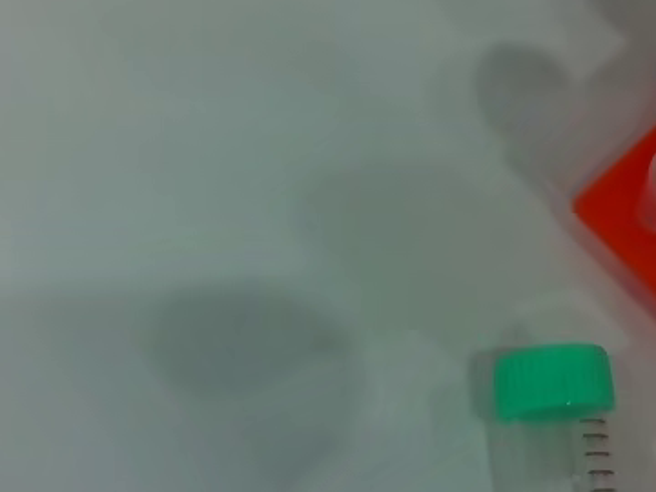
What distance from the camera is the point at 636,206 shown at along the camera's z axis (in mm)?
204

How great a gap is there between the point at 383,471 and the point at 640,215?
6.7cm

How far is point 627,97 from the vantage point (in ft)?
0.756

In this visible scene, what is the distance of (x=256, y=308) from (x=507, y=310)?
0.158ft

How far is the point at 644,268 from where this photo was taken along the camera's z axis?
0.681ft

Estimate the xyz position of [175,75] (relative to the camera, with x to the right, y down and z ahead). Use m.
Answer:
(-0.029, -0.033, 0.217)

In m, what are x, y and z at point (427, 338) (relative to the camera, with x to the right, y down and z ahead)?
(0.019, 0.017, 0.207)

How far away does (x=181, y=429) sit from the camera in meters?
0.195

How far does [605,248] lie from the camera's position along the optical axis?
0.218 metres

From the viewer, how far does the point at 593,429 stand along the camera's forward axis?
0.672 ft

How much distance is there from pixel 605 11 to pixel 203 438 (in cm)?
12.3

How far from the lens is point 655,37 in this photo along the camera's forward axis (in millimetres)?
236

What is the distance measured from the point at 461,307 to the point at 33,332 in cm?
7.9

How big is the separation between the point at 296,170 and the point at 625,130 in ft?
0.226

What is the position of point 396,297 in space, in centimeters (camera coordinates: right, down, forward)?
(1.3, 1.0, 20.9)

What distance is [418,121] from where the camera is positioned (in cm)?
22.2

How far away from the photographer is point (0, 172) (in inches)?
8.08
